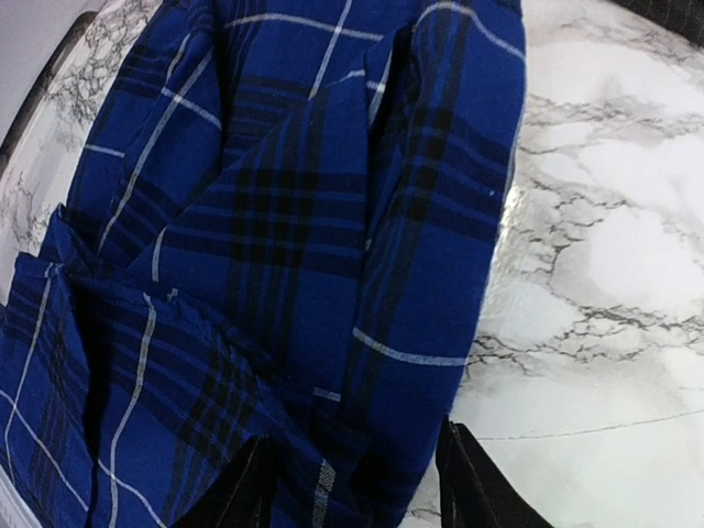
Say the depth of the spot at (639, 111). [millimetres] About 134mm
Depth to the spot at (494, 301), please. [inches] About 5.6in
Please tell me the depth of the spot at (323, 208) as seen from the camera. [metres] About 0.144m
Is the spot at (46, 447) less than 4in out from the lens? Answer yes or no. No
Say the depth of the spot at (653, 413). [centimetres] About 11.4cm
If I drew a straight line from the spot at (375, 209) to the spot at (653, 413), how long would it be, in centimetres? About 14.8cm
